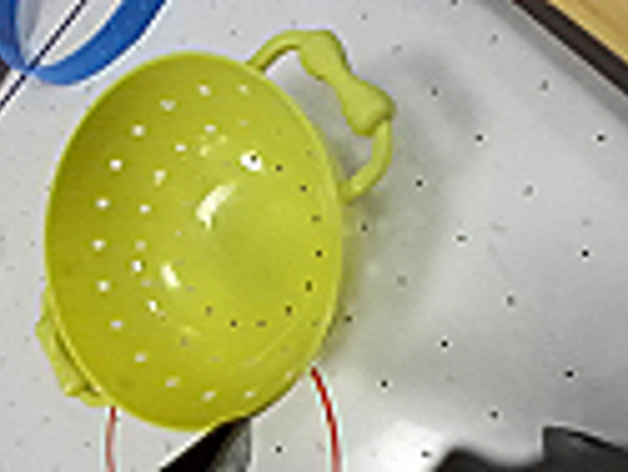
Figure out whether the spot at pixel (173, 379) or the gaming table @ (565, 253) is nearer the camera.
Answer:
the gaming table @ (565, 253)
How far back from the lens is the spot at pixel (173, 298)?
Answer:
19.1 centimetres
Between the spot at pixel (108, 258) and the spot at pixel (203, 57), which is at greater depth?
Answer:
the spot at pixel (108, 258)
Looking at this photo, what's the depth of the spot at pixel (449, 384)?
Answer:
14.4 centimetres
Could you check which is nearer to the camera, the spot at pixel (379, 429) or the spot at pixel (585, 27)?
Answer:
the spot at pixel (585, 27)
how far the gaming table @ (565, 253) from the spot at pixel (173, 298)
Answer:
14.7 centimetres
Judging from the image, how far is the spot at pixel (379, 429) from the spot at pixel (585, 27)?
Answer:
14.0 centimetres
